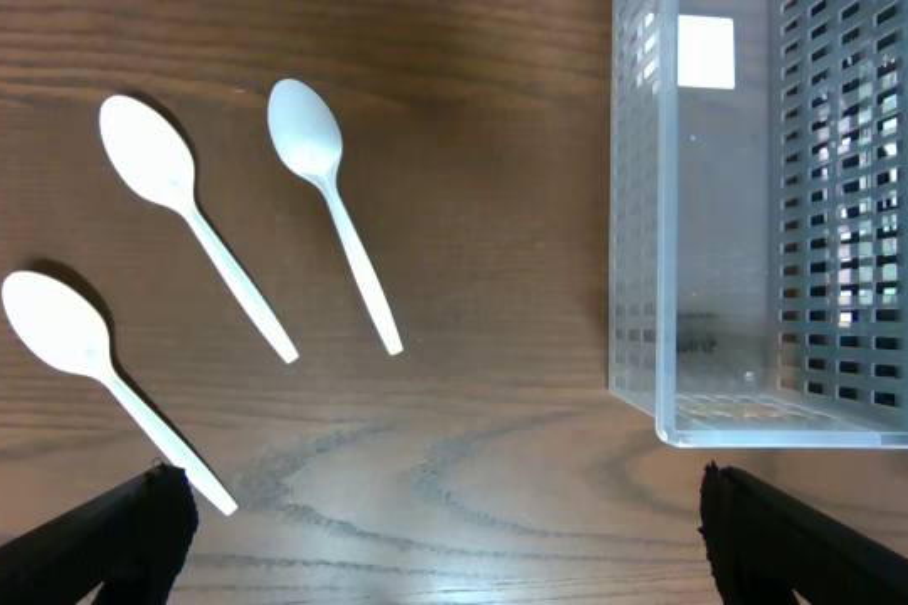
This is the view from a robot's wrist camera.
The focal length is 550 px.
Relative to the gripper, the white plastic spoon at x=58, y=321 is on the left.
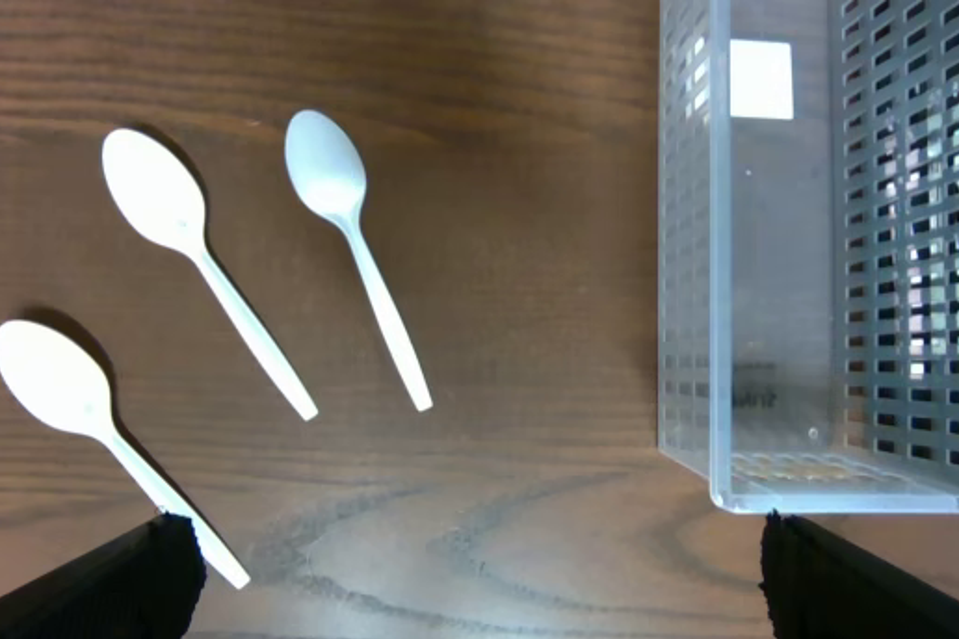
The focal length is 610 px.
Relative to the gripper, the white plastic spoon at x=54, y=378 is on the left.
